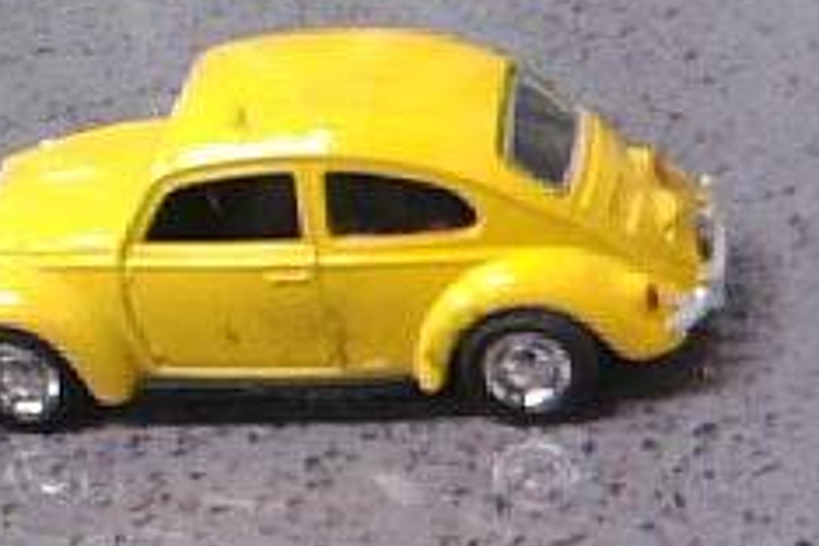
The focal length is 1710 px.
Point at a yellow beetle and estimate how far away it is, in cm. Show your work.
Location: (355, 208)
Edge pixels: (315, 33), (322, 383)
Apparent size = √((322 − 315)² + (383 − 33)²) = 350 px
Real size ≈ 4.7 cm
Depth = focal length × real size / apparent size = 1710 × 4.7 / 350 = 23.0 cm
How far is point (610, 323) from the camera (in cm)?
21.5
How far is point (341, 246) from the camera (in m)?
0.215
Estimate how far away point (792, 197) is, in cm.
26.1
